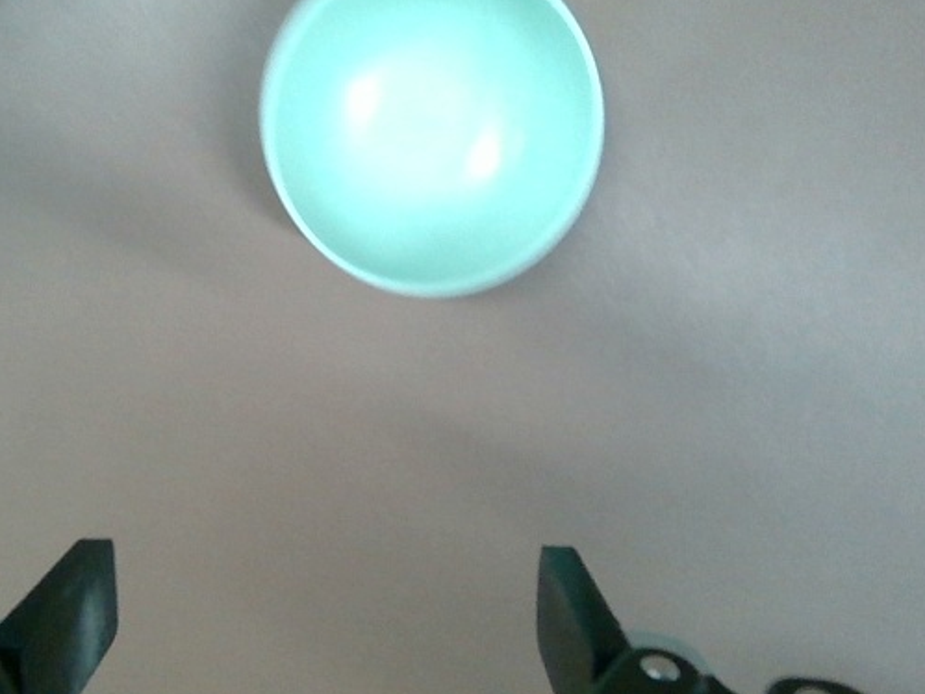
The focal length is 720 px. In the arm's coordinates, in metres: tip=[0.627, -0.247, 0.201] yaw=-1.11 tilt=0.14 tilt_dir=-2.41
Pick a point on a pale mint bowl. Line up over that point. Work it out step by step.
Pale mint bowl: pixel (432, 110)
Going straight down, the gripper lands at: (336, 343)
Gap right in the picture ≈ 0.048 m
Gap up in the picture ≈ 0.112 m
Picture right, in the arm's axes = (cos(yaw), sin(yaw)) = (cos(-1.11), sin(-1.11)) = (0.445, -0.896)
Picture up, in the arm's axes = (-sin(yaw), cos(yaw)) = (0.896, 0.445)
Move = gap right × picture right + gap up × picture up = 0.048 × (0.445, -0.896) + 0.112 × (0.896, 0.445) = (0.122, 0.007) m
Target = tip + move = (0.627, -0.247) + (0.122, 0.007) = (0.749, -0.240) m
Distance to move = √(0.122² + 0.007²) = 0.122 m
Lined up already (within 0.02 m)? 0.122 ≥ 0.02, so no
